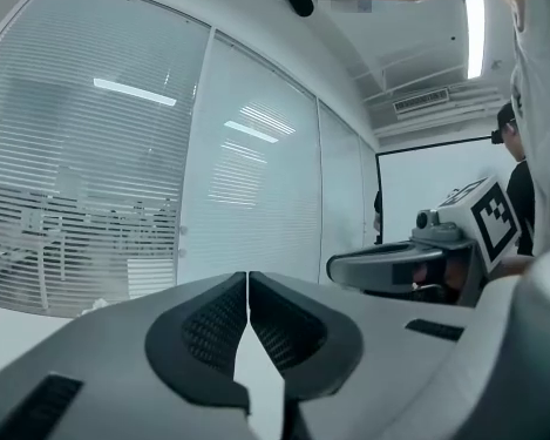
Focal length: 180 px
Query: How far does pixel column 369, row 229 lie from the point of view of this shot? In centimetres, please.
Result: 249.4 cm
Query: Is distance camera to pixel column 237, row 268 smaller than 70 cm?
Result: nope
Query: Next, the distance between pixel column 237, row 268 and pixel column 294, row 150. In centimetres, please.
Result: 84.4 cm
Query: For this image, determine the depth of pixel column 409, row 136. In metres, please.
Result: 2.698 m
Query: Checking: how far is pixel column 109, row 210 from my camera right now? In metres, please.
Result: 0.463 m
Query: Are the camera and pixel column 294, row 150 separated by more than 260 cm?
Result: nope
